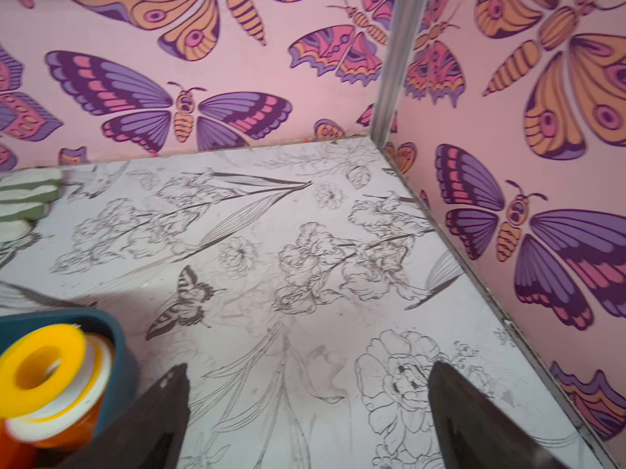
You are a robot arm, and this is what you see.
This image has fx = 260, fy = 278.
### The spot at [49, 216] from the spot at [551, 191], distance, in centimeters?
66.1

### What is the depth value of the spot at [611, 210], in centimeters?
25.2

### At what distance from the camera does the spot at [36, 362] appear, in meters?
0.198

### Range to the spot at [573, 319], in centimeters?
29.8

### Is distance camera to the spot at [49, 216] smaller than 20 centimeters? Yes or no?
no

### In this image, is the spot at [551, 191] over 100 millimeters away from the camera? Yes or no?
yes

